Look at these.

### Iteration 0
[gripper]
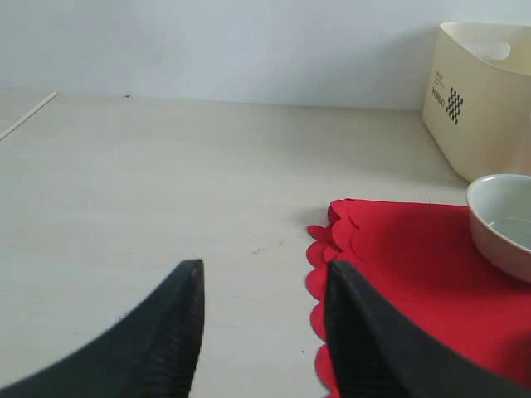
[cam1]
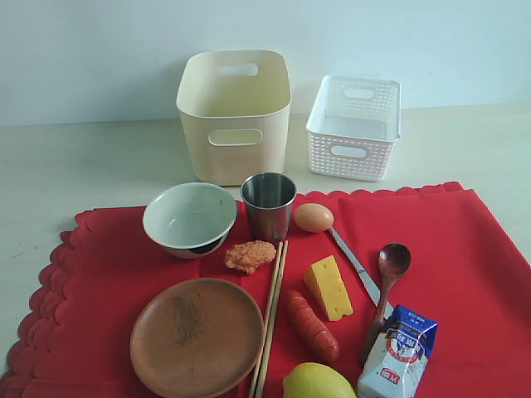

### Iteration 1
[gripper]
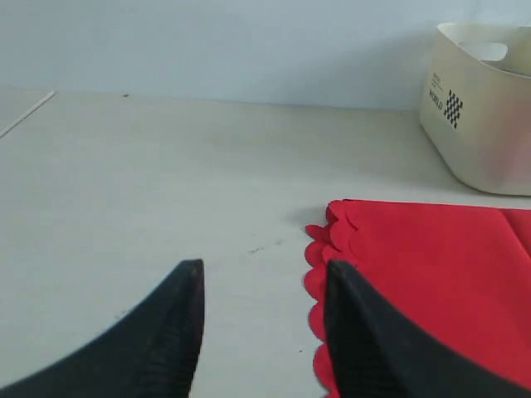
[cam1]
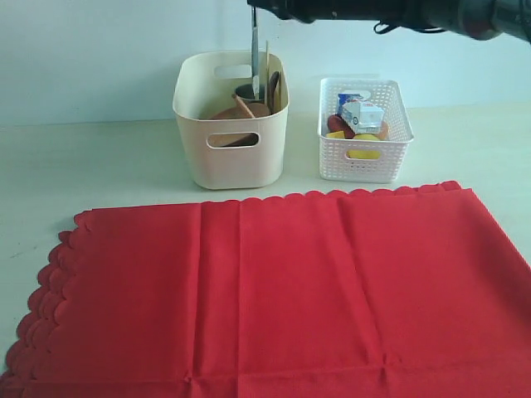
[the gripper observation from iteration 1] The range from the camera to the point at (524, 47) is 59.8 cm.
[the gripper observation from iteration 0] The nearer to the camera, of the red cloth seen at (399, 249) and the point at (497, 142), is the red cloth seen at (399, 249).
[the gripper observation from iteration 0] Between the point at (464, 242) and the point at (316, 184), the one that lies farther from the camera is the point at (316, 184).
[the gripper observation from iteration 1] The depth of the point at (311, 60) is 64.2 cm.
